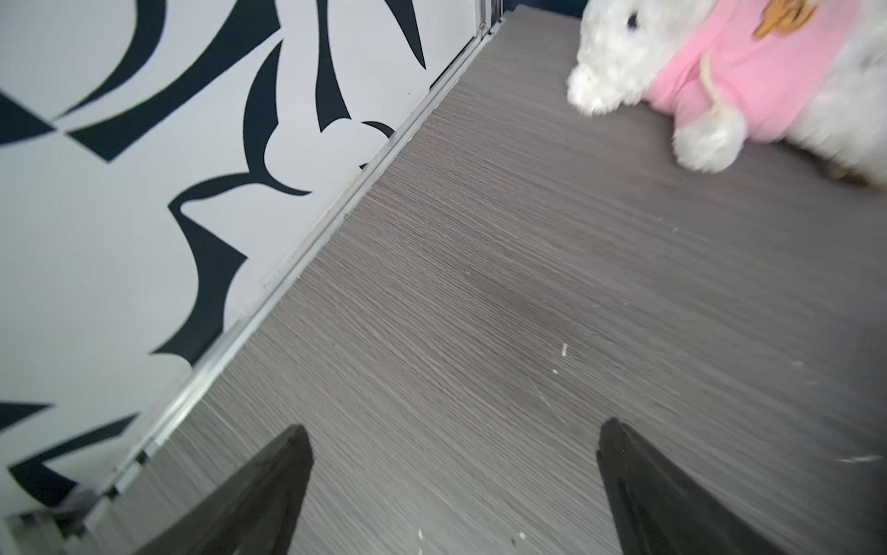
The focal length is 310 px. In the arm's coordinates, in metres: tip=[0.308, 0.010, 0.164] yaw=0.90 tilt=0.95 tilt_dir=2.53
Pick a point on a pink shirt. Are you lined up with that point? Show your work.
Pink shirt: at (768, 74)
Spot straight below the gripper: (466, 440)
Offset right in the image: about 0.257 m
Offset up in the image: about 0.244 m
Image right, in the arm's axes = (cos(yaw), sin(yaw)) = (cos(0.90), sin(0.90)) = (0.622, 0.783)
Image up, in the arm's axes = (-sin(yaw), cos(yaw)) = (-0.783, 0.622)
Move = offset right * image right + offset up * image up = 0.257 * (0.622, 0.783) + 0.244 * (-0.783, 0.622) = (-0.031, 0.353) m
Goal = tip + move = (0.308, 0.010) + (-0.031, 0.353) = (0.277, 0.363) m
Distance to move = sqrt((-0.031)^2 + 0.353^2) = 0.354 m
Lined up (within 0.02 m)? 0.354 >= 0.02, so no
